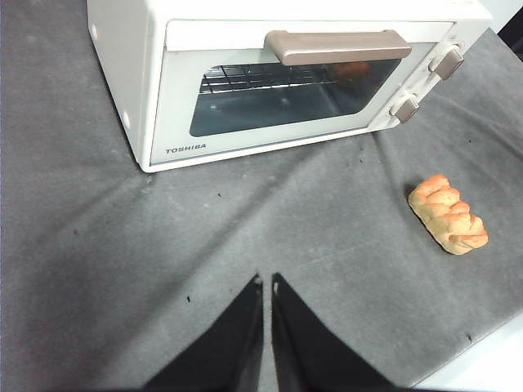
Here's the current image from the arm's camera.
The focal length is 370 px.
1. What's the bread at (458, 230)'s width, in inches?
The bread at (458, 230): about 2.2 in.
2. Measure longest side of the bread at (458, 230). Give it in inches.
Best guess, 4.0 in.
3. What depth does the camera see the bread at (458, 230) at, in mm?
451 mm or so.
